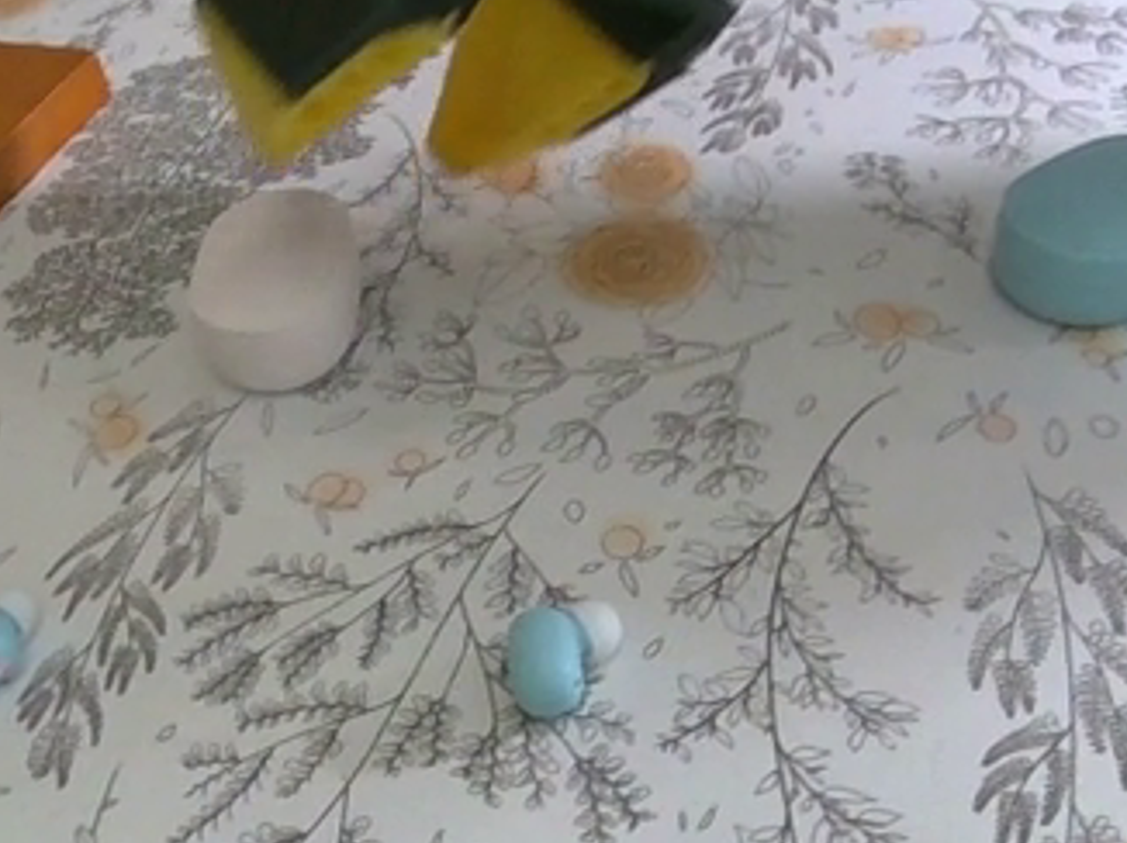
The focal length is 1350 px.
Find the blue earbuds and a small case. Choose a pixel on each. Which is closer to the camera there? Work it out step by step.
Blue earbuds: pixel (544, 658), depth ≈ 25.6 cm
Small case: pixel (274, 288), depth ≈ 33.1 cm
Compare the depths: 25.6 < 33.1
Answer: blue earbuds
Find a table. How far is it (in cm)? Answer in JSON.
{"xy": [869, 540], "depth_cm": 28.2}
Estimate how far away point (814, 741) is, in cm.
24.9
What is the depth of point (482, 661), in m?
0.272
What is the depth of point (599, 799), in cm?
24.6
